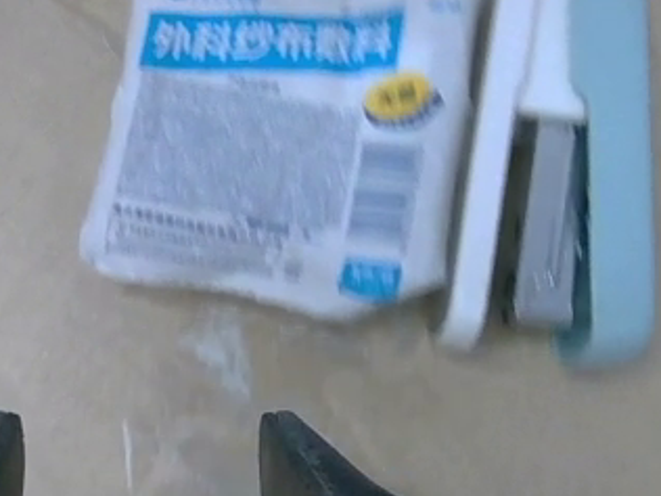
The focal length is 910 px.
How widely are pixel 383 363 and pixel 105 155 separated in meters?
0.10

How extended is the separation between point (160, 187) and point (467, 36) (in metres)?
0.09

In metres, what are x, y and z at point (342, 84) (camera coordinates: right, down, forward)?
(0.002, -0.044, 0.259)

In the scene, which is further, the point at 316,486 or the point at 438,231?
the point at 438,231

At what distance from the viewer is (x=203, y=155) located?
0.25 m

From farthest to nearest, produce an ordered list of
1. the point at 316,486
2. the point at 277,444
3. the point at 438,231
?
the point at 438,231 > the point at 277,444 > the point at 316,486

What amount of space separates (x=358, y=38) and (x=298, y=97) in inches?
0.93

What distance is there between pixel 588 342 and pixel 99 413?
0.13 metres

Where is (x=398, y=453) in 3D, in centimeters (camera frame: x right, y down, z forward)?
(1.8, 5.6, 25.4)

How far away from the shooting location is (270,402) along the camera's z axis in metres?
0.25

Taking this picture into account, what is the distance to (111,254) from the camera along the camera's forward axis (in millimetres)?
237

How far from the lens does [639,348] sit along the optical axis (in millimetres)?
244

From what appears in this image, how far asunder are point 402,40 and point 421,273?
6.4 centimetres

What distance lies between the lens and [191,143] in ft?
0.82

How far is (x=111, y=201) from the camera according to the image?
0.24 metres

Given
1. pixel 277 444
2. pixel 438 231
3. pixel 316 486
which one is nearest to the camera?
pixel 316 486

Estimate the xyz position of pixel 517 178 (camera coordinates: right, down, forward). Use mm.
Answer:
(47, -17, 252)

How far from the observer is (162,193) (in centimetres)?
24.5

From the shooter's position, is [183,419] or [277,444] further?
[183,419]

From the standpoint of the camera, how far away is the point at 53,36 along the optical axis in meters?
0.27

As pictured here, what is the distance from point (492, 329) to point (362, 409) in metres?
0.04

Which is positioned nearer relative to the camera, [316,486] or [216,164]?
[316,486]

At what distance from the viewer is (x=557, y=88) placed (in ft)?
0.83
